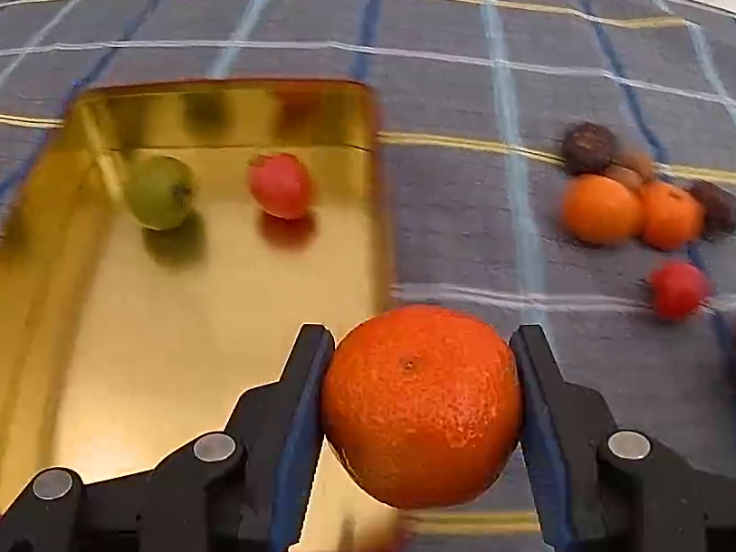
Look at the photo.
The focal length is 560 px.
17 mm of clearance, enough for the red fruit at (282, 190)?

no

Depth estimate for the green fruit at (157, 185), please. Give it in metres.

0.253

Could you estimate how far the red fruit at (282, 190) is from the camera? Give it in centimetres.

27.1

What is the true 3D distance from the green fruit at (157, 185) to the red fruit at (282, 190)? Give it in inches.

2.5

